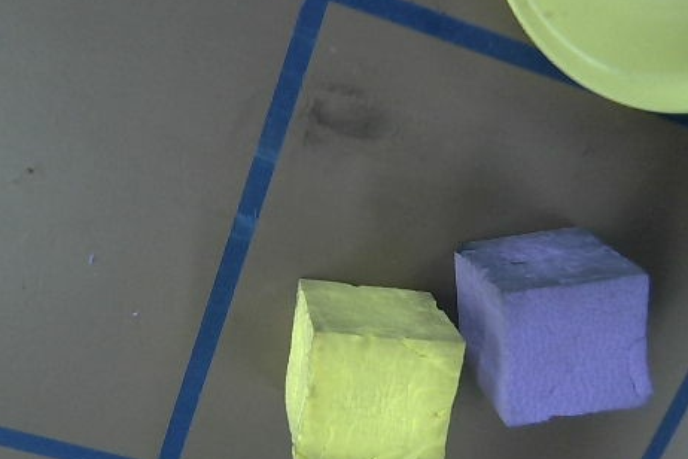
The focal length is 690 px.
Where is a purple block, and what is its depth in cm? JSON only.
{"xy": [551, 303], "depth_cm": 25.8}
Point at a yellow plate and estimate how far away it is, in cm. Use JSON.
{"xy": [654, 3], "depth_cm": 28.6}
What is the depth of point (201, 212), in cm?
30.2
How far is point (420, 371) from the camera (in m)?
0.265
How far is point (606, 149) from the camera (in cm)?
30.7
